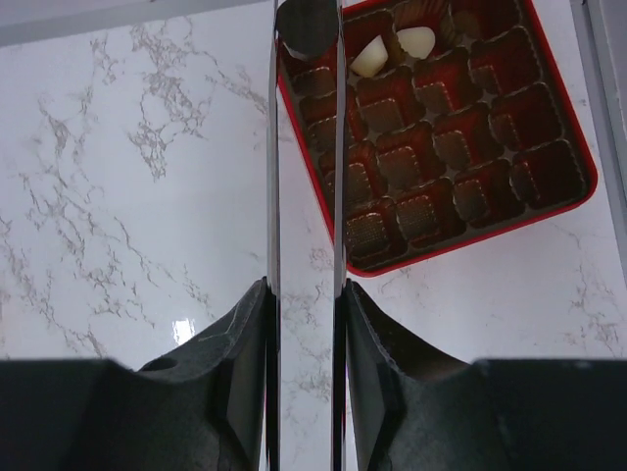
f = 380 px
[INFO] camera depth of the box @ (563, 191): 0.28m.
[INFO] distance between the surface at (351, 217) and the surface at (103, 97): 0.24m.
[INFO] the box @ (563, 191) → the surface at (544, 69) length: 0.09m.
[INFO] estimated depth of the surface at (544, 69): 0.26m.
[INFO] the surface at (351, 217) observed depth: 0.31m.
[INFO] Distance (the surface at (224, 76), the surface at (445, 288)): 0.26m.
